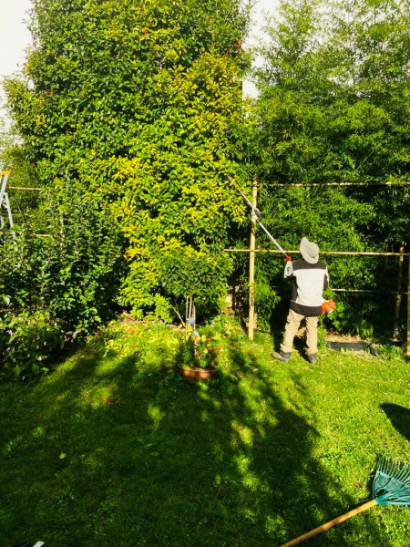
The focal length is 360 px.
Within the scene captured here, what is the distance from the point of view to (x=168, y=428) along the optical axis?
11.9 ft

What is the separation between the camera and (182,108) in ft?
19.0

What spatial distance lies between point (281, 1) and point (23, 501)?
289 inches

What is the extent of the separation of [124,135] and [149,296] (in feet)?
9.24

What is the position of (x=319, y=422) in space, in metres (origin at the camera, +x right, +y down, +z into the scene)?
(1.21, 1.58, 3.78)

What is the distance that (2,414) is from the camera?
3.79 metres

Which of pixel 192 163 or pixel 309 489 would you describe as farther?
pixel 192 163

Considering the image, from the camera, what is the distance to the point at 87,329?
5793 millimetres

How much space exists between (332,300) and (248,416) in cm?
264

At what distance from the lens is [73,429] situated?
11.6 feet

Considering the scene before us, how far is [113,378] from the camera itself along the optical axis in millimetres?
4633

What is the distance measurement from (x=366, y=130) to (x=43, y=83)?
568cm

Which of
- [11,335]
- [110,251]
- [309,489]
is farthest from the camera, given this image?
[110,251]

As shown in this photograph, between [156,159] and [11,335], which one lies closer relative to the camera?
[11,335]

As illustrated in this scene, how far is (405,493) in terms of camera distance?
8.78 feet

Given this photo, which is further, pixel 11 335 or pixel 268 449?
pixel 11 335

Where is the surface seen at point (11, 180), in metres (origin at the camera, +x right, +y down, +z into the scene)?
(-4.09, -1.95, 7.52)

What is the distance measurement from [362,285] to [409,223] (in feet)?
3.88

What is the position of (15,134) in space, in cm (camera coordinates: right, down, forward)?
(-459, -336, 860)

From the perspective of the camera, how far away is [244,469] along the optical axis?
3049 mm

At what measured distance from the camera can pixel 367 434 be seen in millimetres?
3582

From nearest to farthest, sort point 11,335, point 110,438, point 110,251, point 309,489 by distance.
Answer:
1. point 309,489
2. point 110,438
3. point 11,335
4. point 110,251

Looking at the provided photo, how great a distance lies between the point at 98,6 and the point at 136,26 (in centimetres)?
76
